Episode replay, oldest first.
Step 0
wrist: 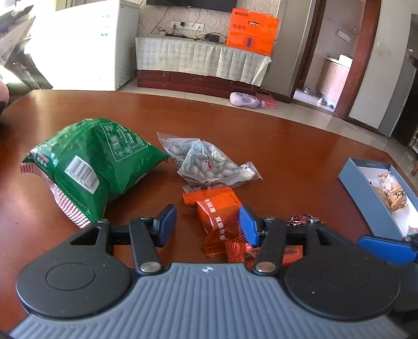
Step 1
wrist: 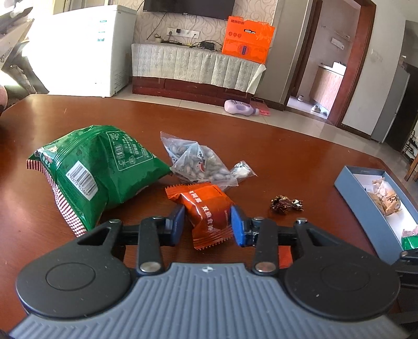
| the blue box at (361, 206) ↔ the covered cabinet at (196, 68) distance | 1.73 metres. |
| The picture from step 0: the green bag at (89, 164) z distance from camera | 0.14 metres. |
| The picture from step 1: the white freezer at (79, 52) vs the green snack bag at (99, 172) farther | The white freezer. |
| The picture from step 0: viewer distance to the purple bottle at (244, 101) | 1.68 metres. |
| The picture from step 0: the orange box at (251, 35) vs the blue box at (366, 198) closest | The blue box. |
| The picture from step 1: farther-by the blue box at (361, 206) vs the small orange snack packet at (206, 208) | 0.09 metres. |
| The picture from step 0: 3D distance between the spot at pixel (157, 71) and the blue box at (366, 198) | 1.88 metres. |
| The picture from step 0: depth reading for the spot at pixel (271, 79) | 2.05 metres. |
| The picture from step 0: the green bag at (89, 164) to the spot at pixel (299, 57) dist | 2.39 metres. |
